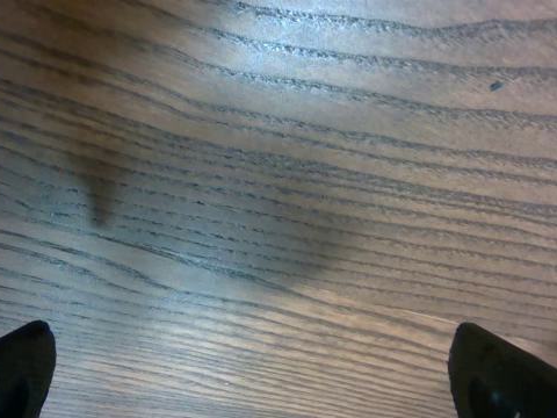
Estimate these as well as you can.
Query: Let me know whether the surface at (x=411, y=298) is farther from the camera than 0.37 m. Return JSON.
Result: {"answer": false}
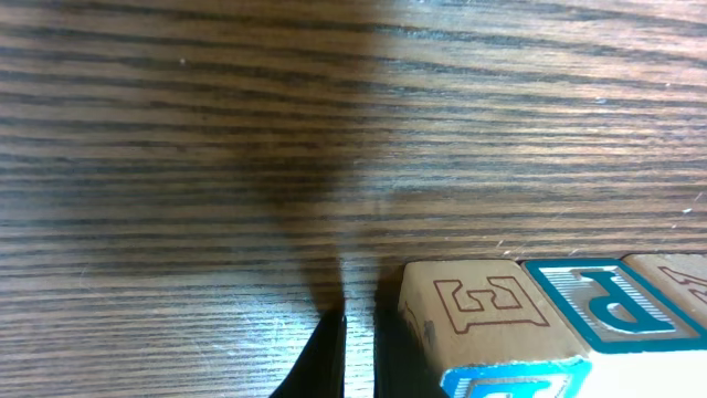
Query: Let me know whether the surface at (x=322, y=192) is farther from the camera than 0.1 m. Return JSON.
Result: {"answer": false}
